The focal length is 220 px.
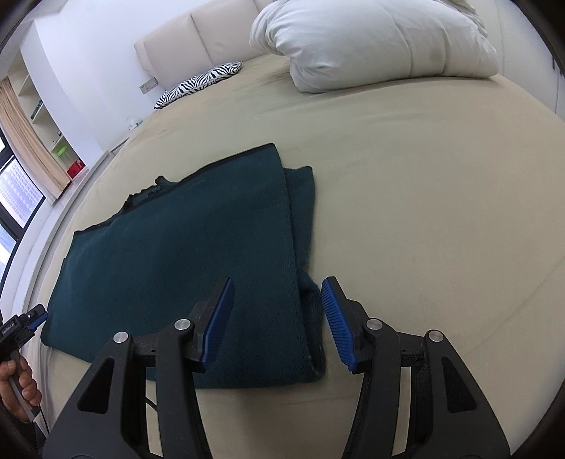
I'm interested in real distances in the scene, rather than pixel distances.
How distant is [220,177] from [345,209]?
0.532ft

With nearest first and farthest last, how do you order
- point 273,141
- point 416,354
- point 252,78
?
1. point 416,354
2. point 273,141
3. point 252,78

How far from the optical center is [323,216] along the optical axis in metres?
0.19

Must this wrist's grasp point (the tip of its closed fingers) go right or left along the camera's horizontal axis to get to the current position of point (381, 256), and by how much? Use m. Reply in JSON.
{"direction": "right", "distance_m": 0.077}

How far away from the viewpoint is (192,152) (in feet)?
1.29

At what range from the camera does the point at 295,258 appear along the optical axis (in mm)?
165

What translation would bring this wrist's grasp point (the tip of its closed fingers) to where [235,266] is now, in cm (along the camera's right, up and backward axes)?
(-3.5, 0.6, -4.6)

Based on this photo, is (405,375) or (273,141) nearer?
(405,375)

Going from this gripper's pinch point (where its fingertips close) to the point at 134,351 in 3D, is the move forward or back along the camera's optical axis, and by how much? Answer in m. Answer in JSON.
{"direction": "back", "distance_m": 0.070}

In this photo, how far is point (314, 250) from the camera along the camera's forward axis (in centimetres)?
17.3

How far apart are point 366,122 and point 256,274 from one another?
0.810 ft

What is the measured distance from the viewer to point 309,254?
0.17 m

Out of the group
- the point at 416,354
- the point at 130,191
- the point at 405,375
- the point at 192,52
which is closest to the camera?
the point at 416,354

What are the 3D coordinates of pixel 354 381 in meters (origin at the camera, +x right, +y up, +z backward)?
(0.047, -0.092, -0.103)

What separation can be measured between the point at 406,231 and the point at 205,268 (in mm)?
172

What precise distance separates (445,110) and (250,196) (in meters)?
0.32

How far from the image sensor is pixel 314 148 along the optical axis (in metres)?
0.26

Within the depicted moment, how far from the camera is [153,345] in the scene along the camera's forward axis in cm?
6.4

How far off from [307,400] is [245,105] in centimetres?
58.3

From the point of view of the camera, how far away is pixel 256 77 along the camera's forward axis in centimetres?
74.3

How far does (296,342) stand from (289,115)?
347 mm

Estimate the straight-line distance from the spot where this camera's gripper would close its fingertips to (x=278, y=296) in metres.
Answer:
0.02

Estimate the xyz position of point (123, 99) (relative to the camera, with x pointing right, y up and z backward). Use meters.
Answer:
(-1.485, 1.258, -1.436)

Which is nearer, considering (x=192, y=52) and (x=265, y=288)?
(x=265, y=288)

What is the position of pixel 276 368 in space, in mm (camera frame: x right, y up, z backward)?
(0, -86, -116)

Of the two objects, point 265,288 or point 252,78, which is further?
point 252,78

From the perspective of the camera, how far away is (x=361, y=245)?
161mm
